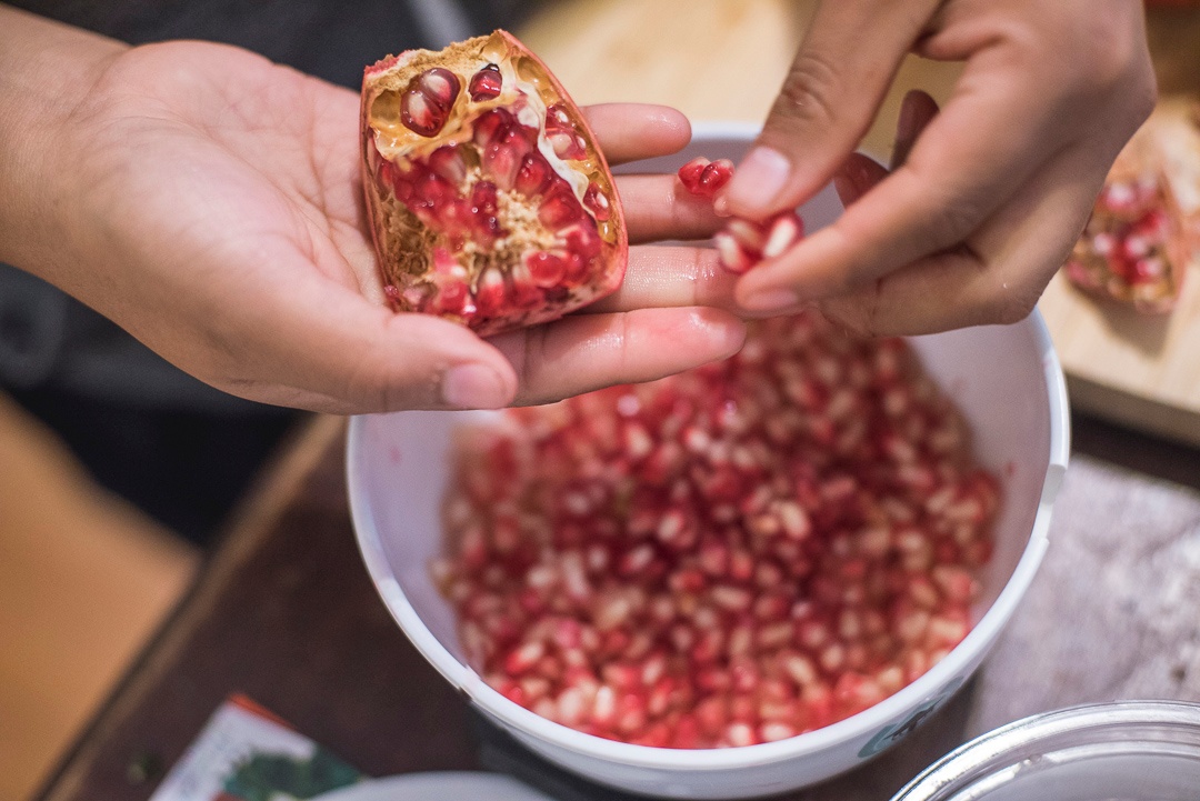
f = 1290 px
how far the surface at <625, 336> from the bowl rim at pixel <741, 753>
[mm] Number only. 124
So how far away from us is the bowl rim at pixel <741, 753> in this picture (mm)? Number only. 353
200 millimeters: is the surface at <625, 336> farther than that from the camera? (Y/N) Y
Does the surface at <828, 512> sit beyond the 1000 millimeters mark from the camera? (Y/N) N
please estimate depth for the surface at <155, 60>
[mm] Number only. 421
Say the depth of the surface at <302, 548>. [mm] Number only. 500
